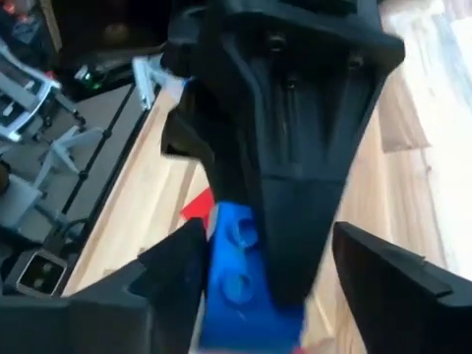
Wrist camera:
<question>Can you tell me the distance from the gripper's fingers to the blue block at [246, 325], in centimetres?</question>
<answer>3.2cm.</answer>
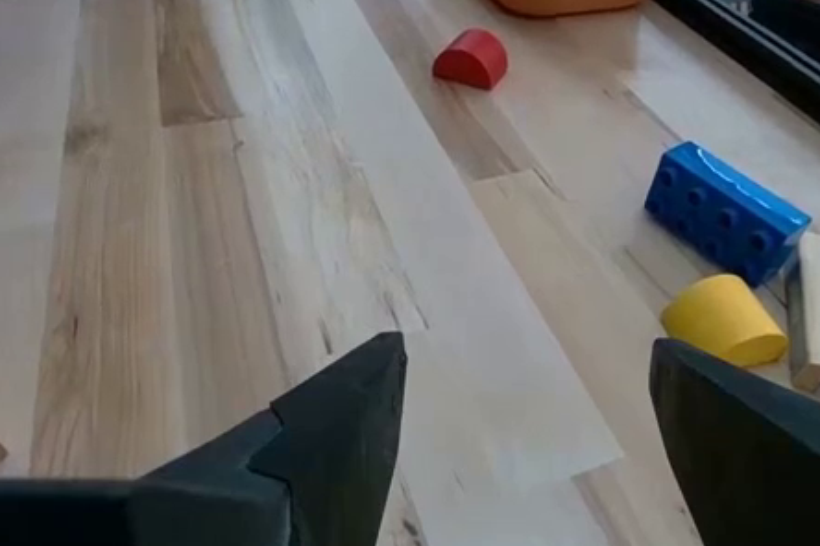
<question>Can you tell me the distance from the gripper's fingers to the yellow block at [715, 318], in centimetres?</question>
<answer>13.5cm.</answer>
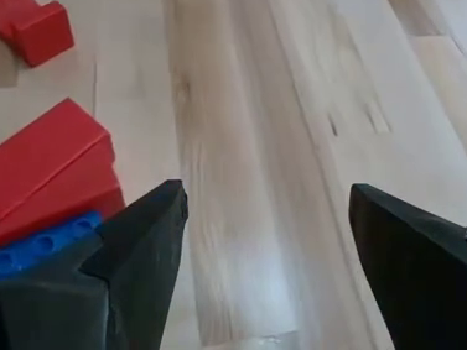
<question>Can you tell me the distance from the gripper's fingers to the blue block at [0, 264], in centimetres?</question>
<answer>12.0cm.</answer>
